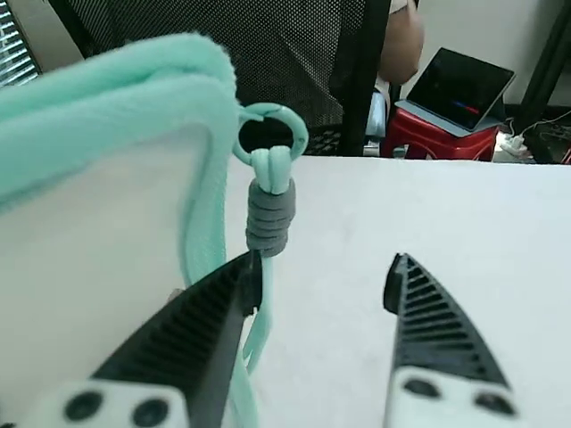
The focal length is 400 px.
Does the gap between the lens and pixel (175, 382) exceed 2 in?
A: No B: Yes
B

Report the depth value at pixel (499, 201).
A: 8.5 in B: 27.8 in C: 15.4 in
C

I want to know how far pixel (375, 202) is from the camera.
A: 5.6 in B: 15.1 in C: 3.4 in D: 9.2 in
B

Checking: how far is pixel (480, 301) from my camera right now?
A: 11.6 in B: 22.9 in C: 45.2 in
A

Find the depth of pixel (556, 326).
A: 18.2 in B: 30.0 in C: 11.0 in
C

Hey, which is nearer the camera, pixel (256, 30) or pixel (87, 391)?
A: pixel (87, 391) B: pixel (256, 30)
A

